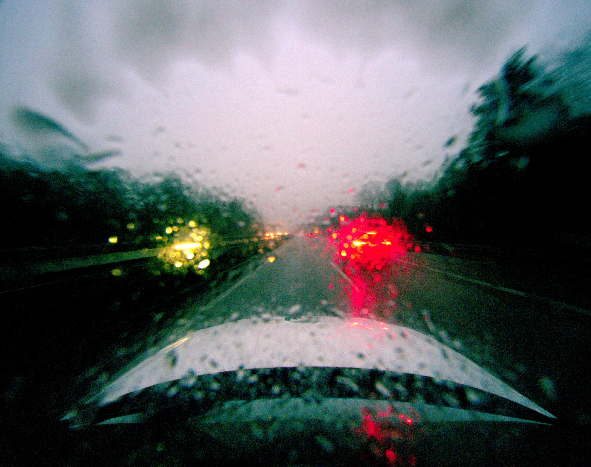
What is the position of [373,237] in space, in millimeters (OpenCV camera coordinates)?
(3012, 213, 8995)

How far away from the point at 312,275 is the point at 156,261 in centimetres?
491

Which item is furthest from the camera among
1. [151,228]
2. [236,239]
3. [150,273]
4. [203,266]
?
[151,228]

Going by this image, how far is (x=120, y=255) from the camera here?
4800mm

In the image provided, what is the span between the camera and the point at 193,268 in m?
8.30

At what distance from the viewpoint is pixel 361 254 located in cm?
903

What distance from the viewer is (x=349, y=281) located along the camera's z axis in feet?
22.8

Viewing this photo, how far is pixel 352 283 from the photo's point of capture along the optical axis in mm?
6727

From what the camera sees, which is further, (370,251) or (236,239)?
(236,239)

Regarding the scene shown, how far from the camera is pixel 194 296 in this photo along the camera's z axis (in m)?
5.60

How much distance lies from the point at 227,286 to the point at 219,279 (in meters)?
1.17

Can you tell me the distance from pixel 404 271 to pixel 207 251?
27.4ft

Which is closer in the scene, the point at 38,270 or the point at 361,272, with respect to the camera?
the point at 38,270

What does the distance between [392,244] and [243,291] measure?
20.1 ft

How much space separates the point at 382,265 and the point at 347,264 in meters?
1.84

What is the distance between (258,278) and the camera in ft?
24.7

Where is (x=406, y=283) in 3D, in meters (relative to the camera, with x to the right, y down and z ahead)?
(3.02, 1.44, 6.25)

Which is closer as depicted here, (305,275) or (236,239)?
(305,275)

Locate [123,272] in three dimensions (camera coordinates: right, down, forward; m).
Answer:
(-3.72, 0.85, 4.67)

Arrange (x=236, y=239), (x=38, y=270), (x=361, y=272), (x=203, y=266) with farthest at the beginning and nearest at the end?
(x=236, y=239) > (x=203, y=266) > (x=361, y=272) > (x=38, y=270)

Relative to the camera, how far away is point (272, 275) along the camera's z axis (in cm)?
808

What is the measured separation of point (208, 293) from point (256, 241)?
14763mm

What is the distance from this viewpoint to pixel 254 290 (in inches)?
238
